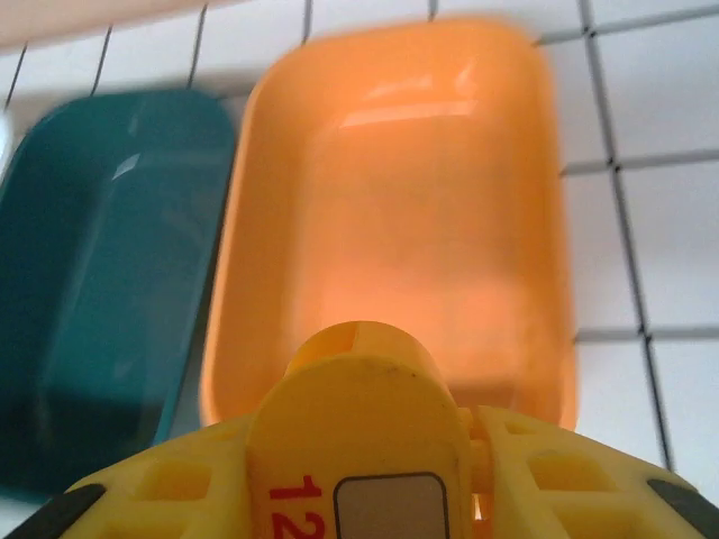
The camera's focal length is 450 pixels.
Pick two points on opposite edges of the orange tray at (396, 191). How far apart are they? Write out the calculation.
Actual span ≈ 16.3 cm
Edges: (225, 219), (564, 223)
Span in pixels = √((564 − 225)² + (223 − 219)²) = 339 px
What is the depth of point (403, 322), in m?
0.256
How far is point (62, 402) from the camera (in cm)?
29.4
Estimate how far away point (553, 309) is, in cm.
18.4
